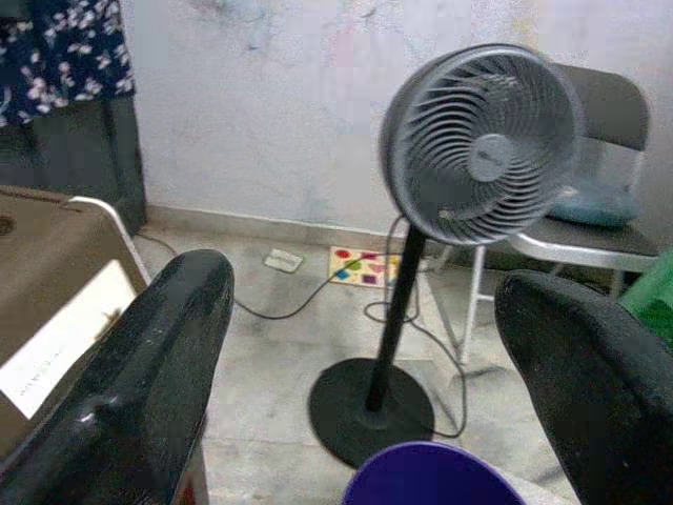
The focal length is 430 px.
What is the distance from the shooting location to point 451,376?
107.6 centimetres

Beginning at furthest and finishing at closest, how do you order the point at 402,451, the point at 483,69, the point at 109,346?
the point at 402,451, the point at 483,69, the point at 109,346

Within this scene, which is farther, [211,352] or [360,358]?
[360,358]

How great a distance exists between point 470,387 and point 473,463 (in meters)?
0.482

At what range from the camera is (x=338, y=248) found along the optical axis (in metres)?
1.449

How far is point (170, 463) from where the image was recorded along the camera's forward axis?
70 millimetres

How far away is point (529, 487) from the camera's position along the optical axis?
875 mm

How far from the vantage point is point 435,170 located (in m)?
0.544

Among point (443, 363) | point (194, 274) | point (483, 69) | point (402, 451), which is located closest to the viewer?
point (194, 274)

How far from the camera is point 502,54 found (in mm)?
495

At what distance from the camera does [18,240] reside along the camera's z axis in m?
0.238

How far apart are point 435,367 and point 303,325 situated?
1.194 ft

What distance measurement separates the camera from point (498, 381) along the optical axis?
1.085m

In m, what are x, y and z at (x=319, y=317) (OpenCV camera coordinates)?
(-0.051, 0.171, 1.186)

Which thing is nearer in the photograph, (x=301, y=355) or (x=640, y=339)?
(x=640, y=339)

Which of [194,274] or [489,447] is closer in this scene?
[194,274]

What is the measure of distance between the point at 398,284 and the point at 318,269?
60.2 cm

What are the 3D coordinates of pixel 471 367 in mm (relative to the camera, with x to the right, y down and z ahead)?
(351, 293, 1111)

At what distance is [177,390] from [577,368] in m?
0.067

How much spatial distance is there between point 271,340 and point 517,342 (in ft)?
3.423

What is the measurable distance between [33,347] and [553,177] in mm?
587

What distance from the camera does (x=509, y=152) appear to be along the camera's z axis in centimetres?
53.4

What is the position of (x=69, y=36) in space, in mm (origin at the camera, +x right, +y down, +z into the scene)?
(-536, -442, 848)
